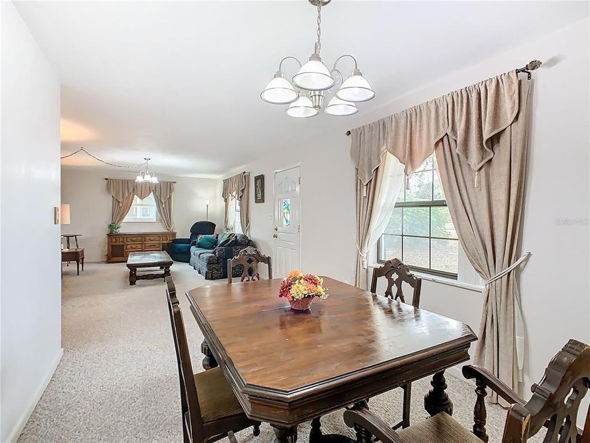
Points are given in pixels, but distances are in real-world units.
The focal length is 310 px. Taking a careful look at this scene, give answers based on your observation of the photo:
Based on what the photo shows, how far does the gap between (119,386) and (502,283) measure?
112 inches

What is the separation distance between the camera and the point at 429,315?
1673mm

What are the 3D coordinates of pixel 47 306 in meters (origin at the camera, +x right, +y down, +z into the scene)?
(-1.85, 0.63, 2.34)

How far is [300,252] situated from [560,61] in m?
3.67

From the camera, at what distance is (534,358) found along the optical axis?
6.70 ft

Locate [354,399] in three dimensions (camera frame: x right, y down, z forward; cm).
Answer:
(21, 62, 109)

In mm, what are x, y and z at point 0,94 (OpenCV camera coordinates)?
(-1476, -637, 1568)

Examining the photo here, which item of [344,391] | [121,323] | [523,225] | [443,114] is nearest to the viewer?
[344,391]

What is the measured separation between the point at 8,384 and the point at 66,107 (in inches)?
110

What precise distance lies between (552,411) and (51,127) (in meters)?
3.21

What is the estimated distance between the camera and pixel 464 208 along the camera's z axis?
2.37 m

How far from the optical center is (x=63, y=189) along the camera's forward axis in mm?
7793

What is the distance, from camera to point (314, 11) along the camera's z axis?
172 cm

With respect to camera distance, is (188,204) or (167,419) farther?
(188,204)

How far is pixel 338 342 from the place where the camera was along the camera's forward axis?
1.32 meters

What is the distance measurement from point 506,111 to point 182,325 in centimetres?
234

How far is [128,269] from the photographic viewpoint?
7055 millimetres

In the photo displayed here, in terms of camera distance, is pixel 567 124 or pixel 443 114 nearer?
pixel 567 124

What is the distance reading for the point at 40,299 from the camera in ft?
7.11

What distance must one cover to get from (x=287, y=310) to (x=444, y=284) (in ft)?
5.20

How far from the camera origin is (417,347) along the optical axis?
1.28 m

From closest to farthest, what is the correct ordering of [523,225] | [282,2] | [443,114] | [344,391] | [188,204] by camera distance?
[344,391] < [282,2] < [523,225] < [443,114] < [188,204]

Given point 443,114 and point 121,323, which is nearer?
point 443,114
